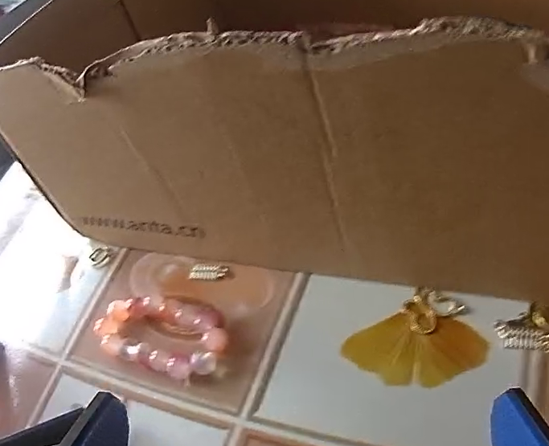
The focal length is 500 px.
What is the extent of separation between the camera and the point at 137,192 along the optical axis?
19.6 centimetres

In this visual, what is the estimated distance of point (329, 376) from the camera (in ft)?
0.57

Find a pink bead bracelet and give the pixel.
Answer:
(163, 334)

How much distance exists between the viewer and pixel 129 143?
0.17 metres

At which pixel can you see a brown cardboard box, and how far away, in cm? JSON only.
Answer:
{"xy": [381, 158], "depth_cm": 13.8}

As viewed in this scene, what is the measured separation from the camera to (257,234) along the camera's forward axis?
19.0cm

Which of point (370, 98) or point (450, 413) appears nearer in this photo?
point (370, 98)

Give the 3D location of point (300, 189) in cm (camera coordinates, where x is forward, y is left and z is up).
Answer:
(16.1, -0.8, 1.1)

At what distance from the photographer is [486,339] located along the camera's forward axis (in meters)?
0.16

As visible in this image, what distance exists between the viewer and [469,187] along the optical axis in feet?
0.44

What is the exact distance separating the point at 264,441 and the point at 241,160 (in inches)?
3.86

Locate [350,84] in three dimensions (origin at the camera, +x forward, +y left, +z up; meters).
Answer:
(0.122, -0.019, 0.036)

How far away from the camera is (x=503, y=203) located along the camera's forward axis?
0.13 metres

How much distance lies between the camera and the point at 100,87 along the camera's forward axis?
0.15 metres

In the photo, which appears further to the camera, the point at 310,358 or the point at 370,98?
the point at 310,358

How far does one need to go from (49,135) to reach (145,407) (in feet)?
0.38

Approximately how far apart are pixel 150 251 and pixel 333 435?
130 millimetres

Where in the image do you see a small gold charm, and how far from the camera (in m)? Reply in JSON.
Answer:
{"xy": [209, 269], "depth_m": 0.221}

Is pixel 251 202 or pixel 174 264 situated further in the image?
pixel 174 264

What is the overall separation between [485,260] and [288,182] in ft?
0.23
